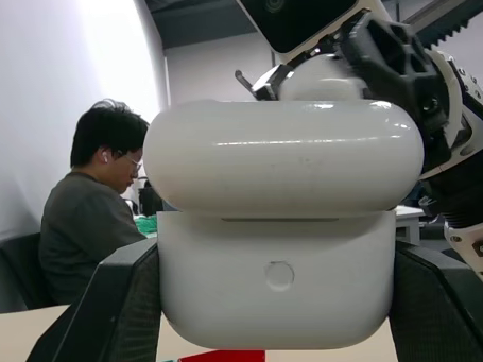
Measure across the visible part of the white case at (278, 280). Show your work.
Physical size ≈ 4.9 cm
Endpoints: (161, 281), (392, 280)
Size in pixels = sqrt((392 - 161)^2 + (281 - 280)^2) = 231 px
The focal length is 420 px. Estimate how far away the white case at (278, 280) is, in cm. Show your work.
Depth = focal length * physical size / size in pixels = 420 * 4.9 / 231 = 8.9 cm
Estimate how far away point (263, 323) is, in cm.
8.5
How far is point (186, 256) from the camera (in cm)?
8.7
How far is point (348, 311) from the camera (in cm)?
8.5
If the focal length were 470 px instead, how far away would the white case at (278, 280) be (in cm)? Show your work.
Depth = focal length * physical size / size in pixels = 470 * 4.9 / 231 = 10.0 cm
